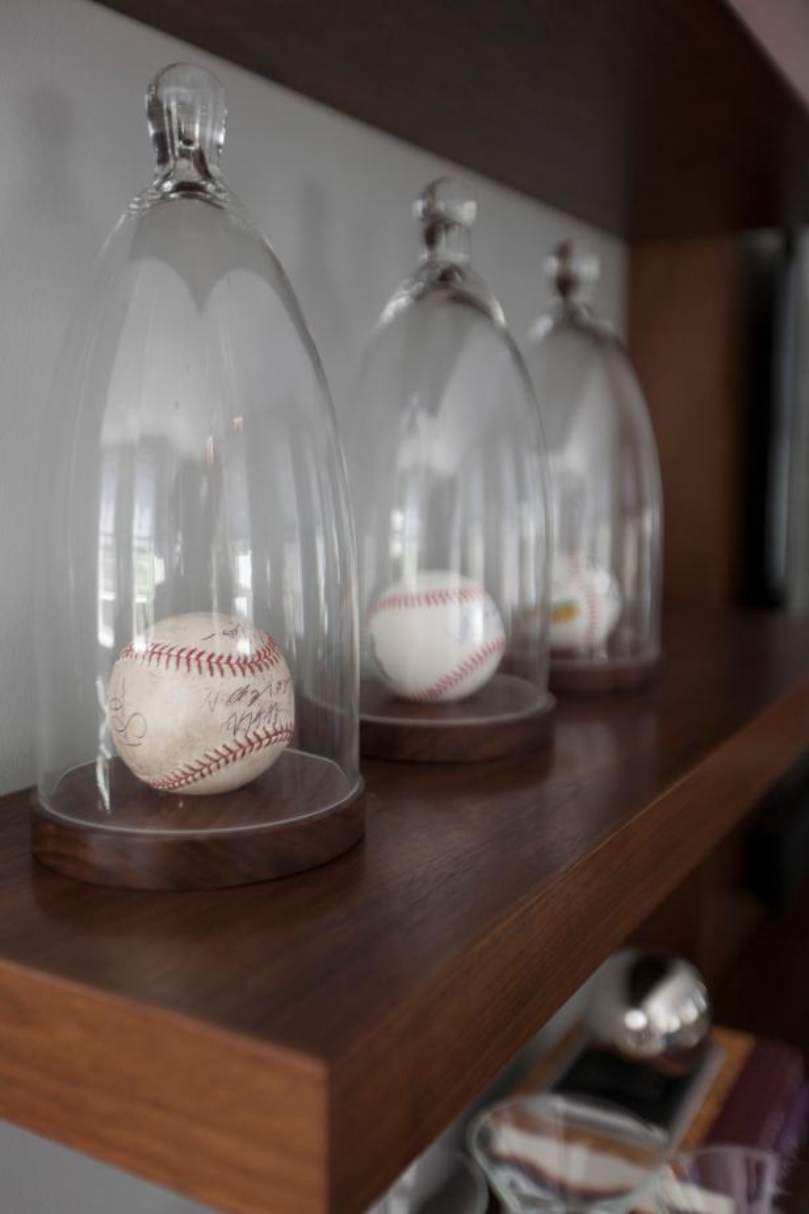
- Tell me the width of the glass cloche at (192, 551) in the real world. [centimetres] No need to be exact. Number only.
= 13
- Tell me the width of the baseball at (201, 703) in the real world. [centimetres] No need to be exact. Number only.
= 7
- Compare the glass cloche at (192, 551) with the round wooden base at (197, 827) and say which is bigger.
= glass cloche
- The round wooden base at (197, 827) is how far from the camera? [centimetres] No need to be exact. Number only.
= 66
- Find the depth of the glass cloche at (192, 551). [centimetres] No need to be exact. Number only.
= 68
